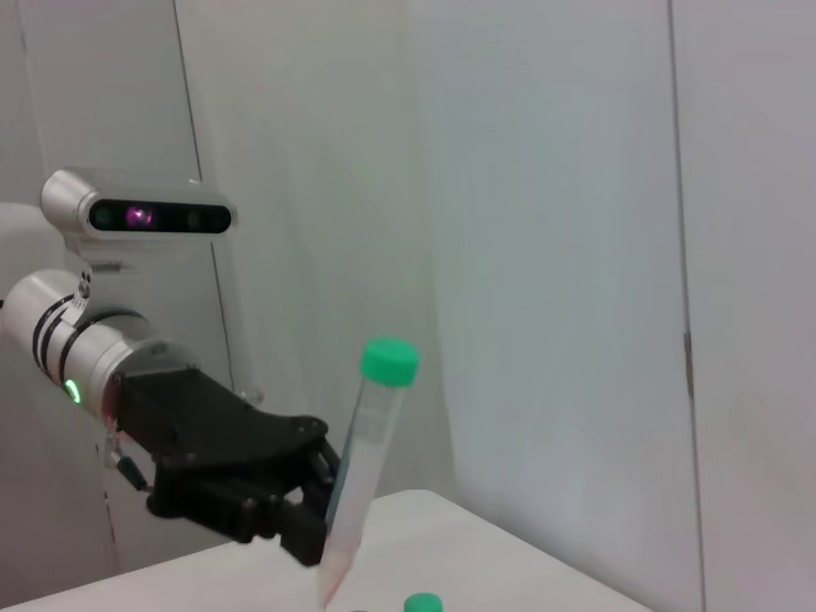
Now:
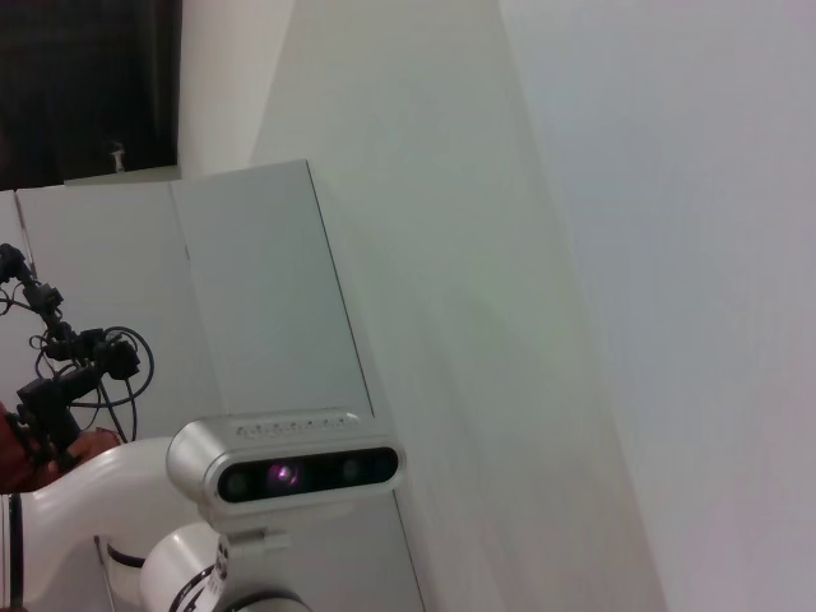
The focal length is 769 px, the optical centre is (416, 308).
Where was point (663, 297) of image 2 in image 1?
[484, 165]
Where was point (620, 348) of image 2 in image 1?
[442, 205]
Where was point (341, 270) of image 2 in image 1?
[190, 92]
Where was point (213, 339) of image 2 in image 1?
[44, 141]
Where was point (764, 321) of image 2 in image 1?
[555, 196]
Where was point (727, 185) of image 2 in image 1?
[549, 73]
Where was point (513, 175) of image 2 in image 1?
[376, 27]
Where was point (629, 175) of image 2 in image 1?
[475, 48]
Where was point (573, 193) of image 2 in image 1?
[425, 55]
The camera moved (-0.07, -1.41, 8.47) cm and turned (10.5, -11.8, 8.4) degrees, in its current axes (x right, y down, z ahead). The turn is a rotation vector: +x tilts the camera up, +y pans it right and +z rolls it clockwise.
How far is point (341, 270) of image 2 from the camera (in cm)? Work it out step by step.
Match in image 1: (190, 92)
Lens distortion: small
With the camera's turn undone = (190, 92) rotated by (-10.5, 11.8, -8.4) degrees = (342, 265)
Shift in y = 265 − 270 = -5 px, too small to triangulate
Depth ≈ 174.5 cm
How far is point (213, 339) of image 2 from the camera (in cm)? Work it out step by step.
Match in image 1: (44, 141)
Lens distortion: small
With the camera's turn undone = (44, 141) rotated by (-10.5, 11.8, -8.4) degrees = (220, 331)
Shift in y = 331 − 339 = -8 px, too small to triangulate
Depth ≈ 165.5 cm
